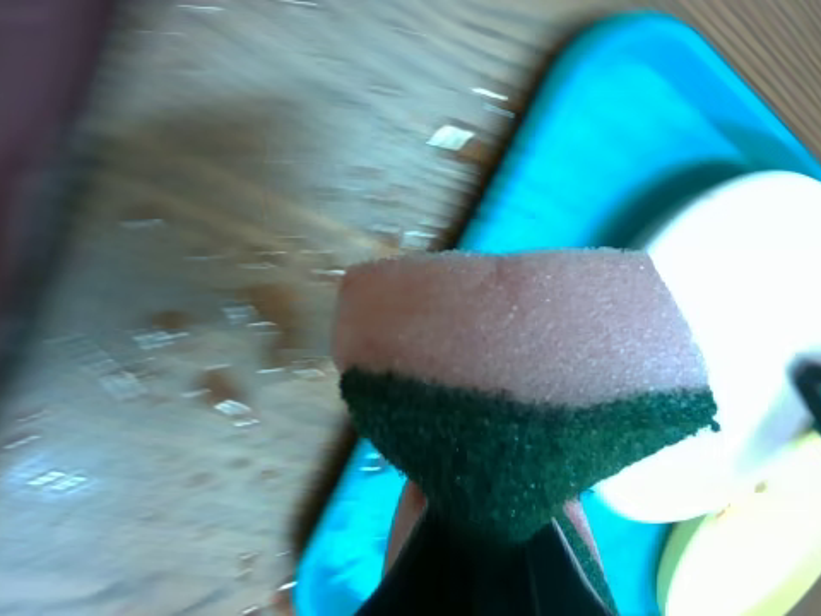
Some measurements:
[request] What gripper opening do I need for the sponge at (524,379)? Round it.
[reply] 5 centimeters
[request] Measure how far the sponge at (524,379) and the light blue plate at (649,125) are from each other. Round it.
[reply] 20 centimeters
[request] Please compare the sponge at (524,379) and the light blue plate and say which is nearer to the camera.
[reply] The sponge
